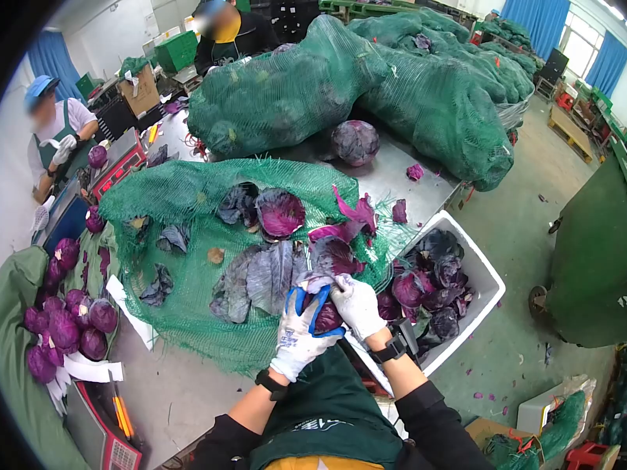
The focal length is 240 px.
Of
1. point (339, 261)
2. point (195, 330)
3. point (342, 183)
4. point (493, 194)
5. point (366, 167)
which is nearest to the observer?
point (195, 330)

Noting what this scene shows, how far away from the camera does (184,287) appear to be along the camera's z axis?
495 mm

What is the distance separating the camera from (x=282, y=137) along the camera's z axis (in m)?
0.62

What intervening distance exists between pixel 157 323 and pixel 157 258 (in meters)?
0.25

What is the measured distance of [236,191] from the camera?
586 mm

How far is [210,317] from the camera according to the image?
1.646 feet

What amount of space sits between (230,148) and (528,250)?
2095 millimetres

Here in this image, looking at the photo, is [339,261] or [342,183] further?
[342,183]

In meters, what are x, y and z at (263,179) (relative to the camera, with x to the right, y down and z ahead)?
(-0.122, -0.132, 0.561)

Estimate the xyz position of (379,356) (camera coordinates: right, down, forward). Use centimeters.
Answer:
(10.3, 19.6, 34.3)

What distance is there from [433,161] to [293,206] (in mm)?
481

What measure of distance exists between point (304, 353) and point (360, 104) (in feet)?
2.43

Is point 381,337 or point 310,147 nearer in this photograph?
point 381,337

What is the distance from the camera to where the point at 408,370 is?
0.33 m

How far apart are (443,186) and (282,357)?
63.0 cm

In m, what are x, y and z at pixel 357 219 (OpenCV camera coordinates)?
(0.099, -0.036, 0.539)

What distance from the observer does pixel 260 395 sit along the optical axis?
33.3 cm

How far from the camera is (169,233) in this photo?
1.893 feet

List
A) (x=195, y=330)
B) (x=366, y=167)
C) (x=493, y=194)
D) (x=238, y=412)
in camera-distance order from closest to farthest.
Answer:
(x=238, y=412) < (x=195, y=330) < (x=366, y=167) < (x=493, y=194)

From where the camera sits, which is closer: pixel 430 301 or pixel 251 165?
pixel 251 165

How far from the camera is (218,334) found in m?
0.43

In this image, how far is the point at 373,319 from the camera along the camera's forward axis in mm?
374

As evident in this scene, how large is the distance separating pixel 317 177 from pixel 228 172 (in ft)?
0.71
